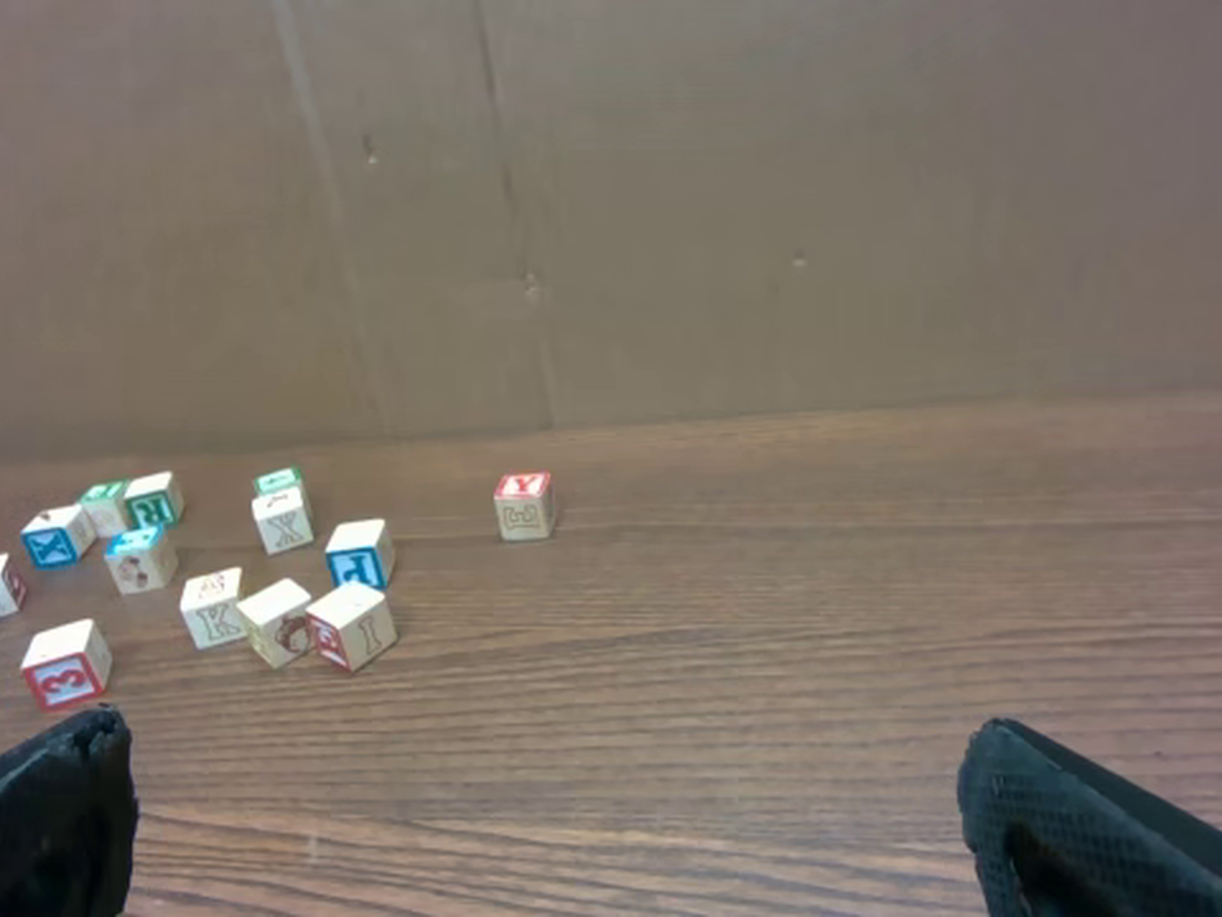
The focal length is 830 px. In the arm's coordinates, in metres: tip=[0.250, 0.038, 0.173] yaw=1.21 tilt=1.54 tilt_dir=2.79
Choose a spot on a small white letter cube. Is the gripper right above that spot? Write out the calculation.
Small white letter cube: at (352, 620)
Where the gripper would land: below the image
Error right in the image ≈ -0.136 m
Error up in the image ≈ 0.261 m
Image right, in the arm's axes = (cos(yaw), sin(yaw)) = (cos(1.21), sin(1.21)) = (0.353, 0.936)
Image up, in the arm's axes = (-sin(yaw), cos(yaw)) = (-0.936, 0.353)
Move = error right · image right + error up · image up = -0.136 · (0.353, 0.936) + 0.261 · (-0.936, 0.353) = (-0.292, -0.035) m
Goal = tip + move = (0.250, 0.038) + (-0.292, -0.035) = (-0.042, 0.003) m
Distance to move = √((-0.292)² + (-0.035)²) = 0.294 m
Lined up (within 0.02 m)? 0.294 ≥ 0.02, so no
